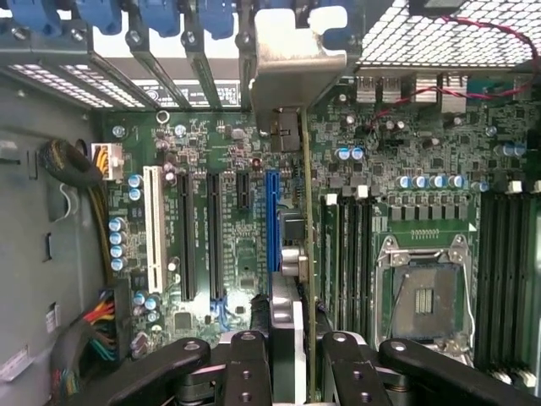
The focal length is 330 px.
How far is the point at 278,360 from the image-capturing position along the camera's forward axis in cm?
11.0

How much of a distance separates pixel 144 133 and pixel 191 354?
0.582 feet

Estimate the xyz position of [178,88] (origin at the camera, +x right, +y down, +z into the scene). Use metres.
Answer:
(-0.049, -0.064, 0.179)

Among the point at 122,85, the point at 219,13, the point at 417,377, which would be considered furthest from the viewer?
the point at 122,85

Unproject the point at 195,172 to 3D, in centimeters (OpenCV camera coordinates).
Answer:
(-5.2, -2.4, 23.4)

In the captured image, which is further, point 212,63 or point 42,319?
point 42,319

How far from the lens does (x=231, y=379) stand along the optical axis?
0.263 ft

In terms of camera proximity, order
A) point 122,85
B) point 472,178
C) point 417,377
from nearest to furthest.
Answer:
point 417,377, point 122,85, point 472,178

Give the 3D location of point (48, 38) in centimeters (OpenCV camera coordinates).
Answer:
(-8.0, -6.1, 11.9)

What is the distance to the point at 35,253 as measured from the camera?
16.5 centimetres

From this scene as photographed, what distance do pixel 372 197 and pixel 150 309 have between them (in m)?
0.176

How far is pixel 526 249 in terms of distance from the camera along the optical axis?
0.835 ft

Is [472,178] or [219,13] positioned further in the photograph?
[472,178]

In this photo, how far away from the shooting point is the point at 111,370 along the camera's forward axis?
0.696 feet

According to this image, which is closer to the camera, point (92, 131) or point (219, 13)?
point (219, 13)

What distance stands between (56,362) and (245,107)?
183 mm

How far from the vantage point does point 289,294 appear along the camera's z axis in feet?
0.418

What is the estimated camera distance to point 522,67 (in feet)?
0.670

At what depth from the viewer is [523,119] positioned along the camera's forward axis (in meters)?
0.249

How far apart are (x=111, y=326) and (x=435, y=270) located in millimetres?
233

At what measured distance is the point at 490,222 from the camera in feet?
0.821

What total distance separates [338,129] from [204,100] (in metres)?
0.097

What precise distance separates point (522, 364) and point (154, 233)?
29.6cm
